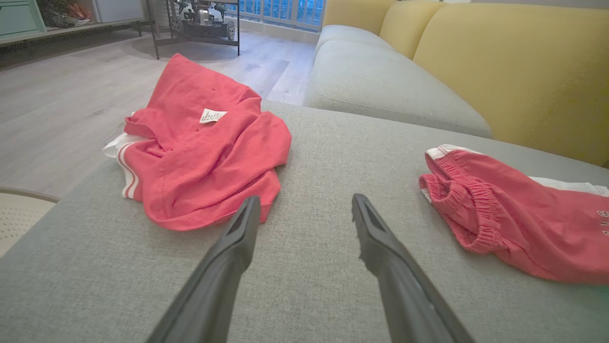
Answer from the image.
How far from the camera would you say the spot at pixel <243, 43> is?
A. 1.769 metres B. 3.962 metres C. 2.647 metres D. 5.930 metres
C
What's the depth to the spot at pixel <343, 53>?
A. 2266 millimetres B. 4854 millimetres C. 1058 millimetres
C
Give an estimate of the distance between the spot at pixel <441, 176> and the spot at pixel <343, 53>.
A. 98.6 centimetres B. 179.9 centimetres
A
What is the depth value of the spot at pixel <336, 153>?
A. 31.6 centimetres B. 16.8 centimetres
A
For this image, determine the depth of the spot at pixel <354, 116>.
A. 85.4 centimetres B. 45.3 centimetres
B
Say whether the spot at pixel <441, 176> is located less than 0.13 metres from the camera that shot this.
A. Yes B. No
B
